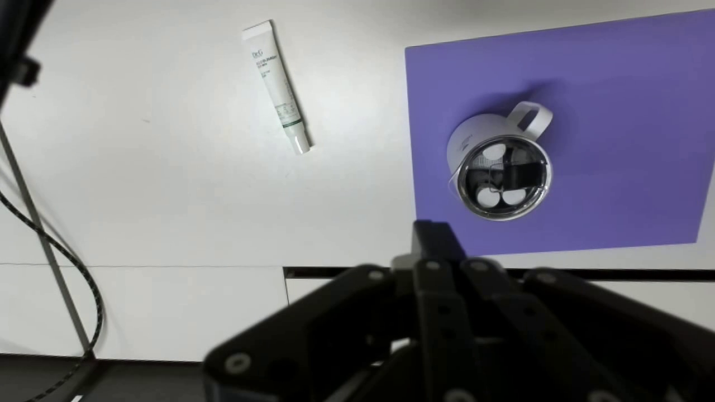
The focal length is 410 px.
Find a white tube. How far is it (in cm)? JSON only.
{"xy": [277, 86], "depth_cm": 44.3}
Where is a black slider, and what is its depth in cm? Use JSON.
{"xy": [523, 175], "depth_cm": 37.9}
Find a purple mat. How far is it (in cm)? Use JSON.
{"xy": [620, 150], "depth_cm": 45.4}
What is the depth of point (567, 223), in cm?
49.5
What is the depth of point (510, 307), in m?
0.099
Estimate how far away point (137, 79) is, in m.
0.472
